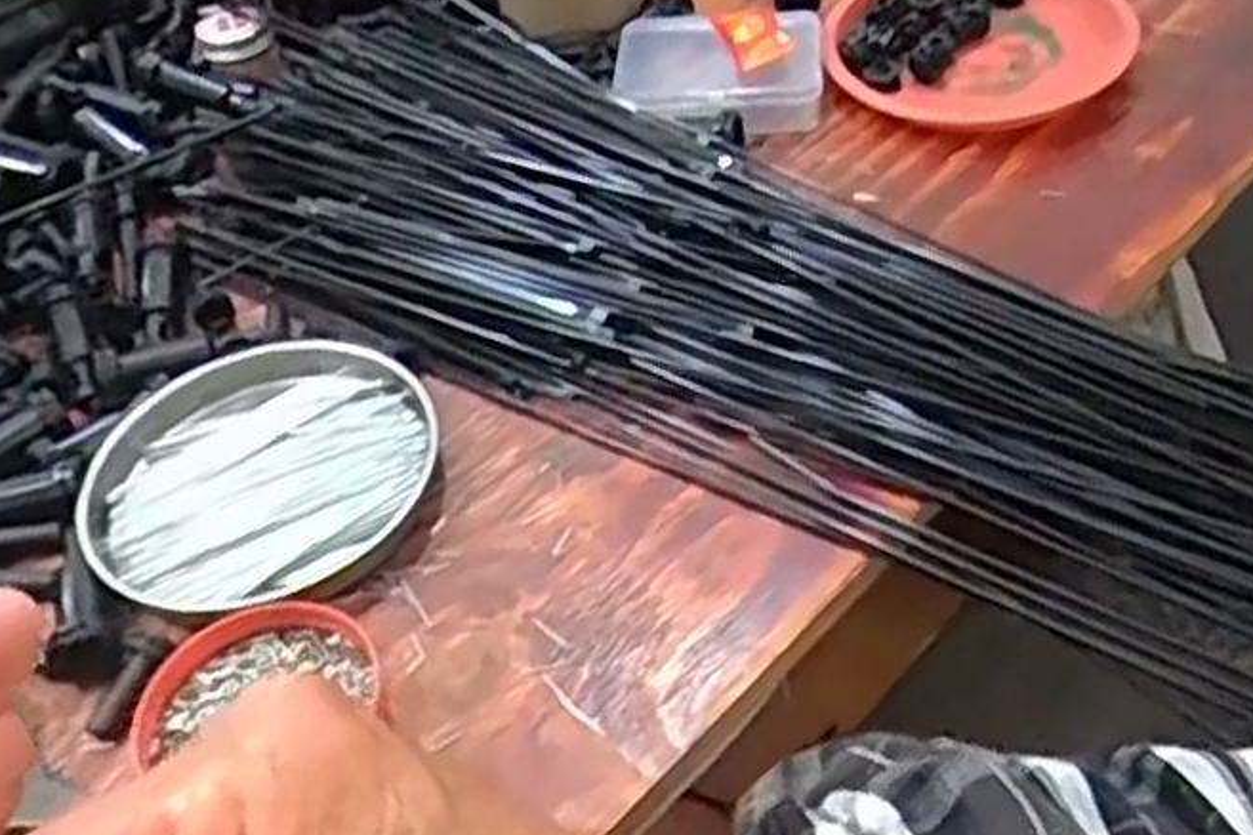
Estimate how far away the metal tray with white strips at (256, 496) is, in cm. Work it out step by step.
Opposite edges: (82, 482), (433, 482)
Physical span ≈ 13.8 cm
Span in pixels = 433 − 82 = 351 px
Focal length ≈ 1360 px
Distance from the camera = focal length × physical span ÷ span in pixels = 1360 × 13.8 ÷ 351 = 53.5 cm
